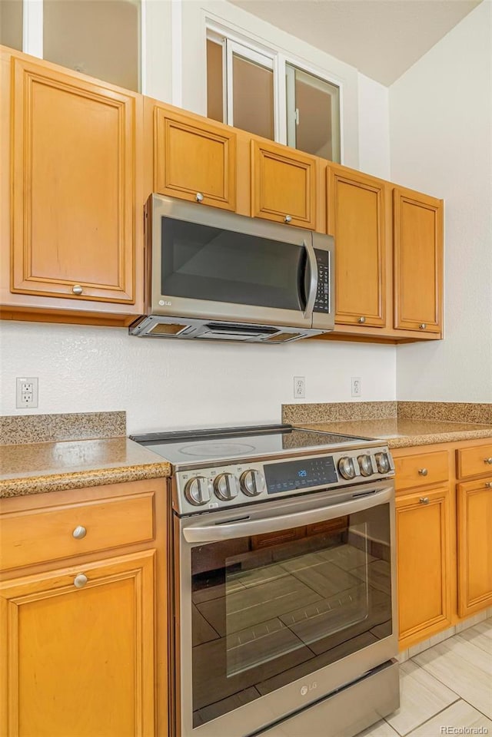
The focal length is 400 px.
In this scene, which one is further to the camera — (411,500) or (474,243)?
(474,243)

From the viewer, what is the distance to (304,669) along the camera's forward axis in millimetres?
1286

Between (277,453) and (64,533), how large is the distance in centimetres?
64

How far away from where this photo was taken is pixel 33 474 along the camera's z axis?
1.02m

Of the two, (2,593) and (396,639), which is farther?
(396,639)

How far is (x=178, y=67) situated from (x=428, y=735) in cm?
292

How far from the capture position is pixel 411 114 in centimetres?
258

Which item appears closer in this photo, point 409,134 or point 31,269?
point 31,269

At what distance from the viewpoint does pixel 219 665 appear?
3.77 feet

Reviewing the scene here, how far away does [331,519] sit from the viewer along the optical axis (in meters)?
1.37

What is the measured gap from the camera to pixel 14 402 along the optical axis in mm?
1548

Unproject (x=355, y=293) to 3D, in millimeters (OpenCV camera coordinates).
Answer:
(547, -374, 2020)

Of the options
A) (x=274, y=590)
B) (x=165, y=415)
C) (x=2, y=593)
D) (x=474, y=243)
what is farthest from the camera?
(x=474, y=243)

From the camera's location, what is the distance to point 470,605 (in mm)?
1832

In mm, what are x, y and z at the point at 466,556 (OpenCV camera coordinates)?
(999, 852, 1834)

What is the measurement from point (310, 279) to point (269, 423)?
80 cm

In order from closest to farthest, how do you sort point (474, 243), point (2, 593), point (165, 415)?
point (2, 593) → point (165, 415) → point (474, 243)

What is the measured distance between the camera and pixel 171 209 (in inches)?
56.7

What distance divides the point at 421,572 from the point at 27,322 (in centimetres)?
191

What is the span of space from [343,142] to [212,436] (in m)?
2.01

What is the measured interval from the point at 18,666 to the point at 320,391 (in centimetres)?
173

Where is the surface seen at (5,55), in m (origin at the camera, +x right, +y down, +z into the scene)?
(-0.78, -1.02, 1.32)

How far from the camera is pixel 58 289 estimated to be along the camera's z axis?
138cm
